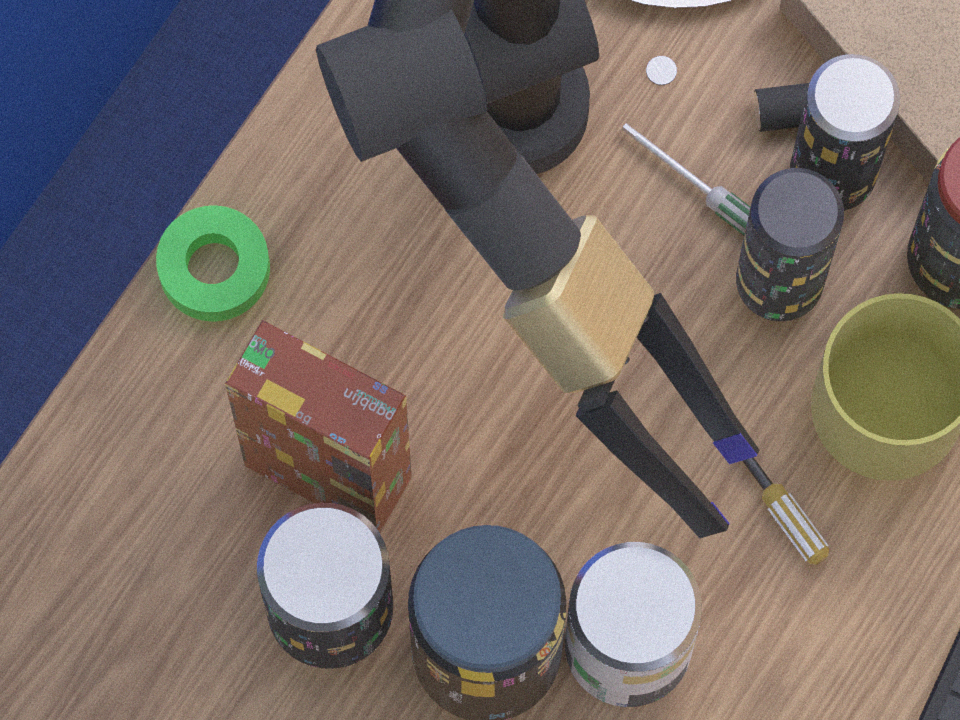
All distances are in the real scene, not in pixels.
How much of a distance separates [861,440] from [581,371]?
23.5 cm

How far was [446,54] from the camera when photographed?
1888mm

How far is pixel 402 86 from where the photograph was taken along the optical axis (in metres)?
1.89

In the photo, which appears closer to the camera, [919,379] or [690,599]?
[690,599]

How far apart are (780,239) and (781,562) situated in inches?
8.09

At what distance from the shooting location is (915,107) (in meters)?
2.21

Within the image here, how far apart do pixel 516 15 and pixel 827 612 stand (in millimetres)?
399

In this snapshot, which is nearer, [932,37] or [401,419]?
[401,419]

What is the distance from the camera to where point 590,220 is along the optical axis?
1.98 m

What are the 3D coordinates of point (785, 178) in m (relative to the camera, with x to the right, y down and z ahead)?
(0.173, -0.103, 2.102)

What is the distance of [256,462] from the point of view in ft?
7.11

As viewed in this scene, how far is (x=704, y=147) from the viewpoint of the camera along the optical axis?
7.379 ft

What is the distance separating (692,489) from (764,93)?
12.98 inches

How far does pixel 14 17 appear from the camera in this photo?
2822 mm

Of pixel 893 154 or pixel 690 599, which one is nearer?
pixel 690 599

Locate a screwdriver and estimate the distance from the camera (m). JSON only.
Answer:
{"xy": [790, 516], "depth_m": 2.168}

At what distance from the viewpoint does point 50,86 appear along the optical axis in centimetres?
299.7

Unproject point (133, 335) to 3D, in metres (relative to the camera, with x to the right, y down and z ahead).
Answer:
(-0.207, -0.015, 2.215)
